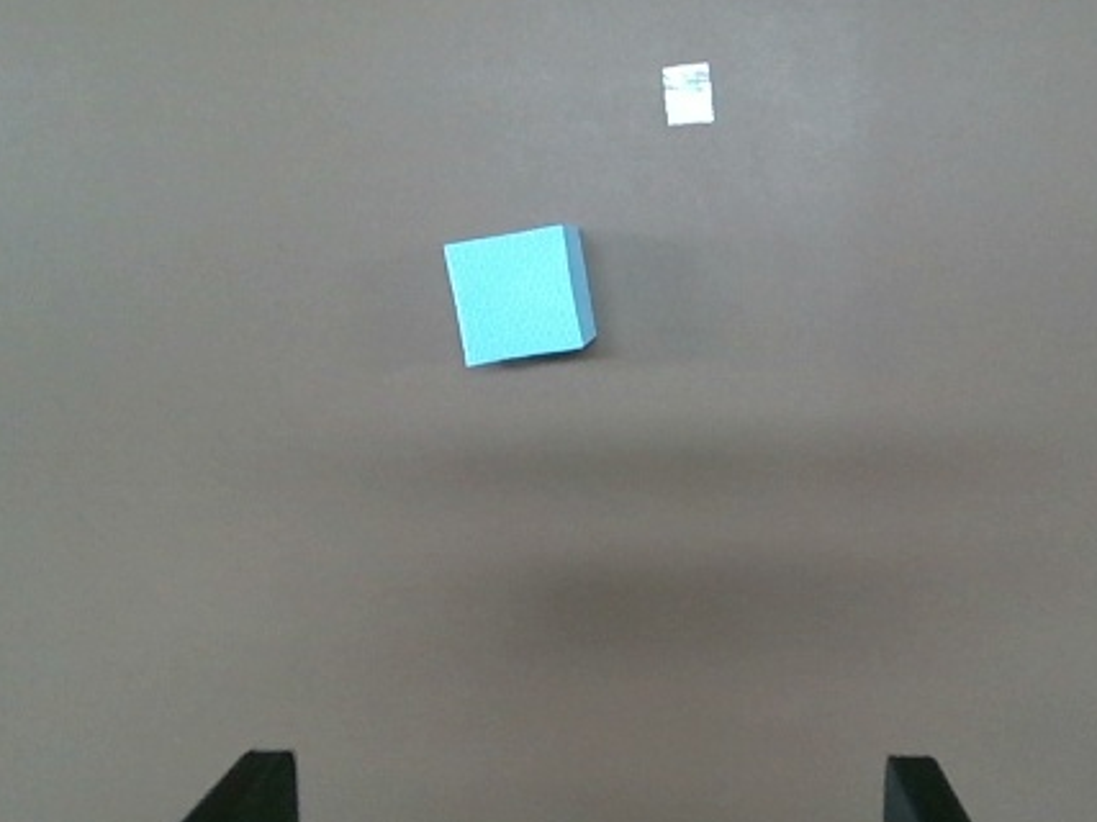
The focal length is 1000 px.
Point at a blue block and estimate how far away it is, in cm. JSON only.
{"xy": [522, 291], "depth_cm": 48.2}
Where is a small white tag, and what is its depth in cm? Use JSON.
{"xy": [687, 86], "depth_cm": 51.2}
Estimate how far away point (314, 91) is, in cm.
52.0
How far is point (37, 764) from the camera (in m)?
0.597
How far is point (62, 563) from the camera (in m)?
0.573
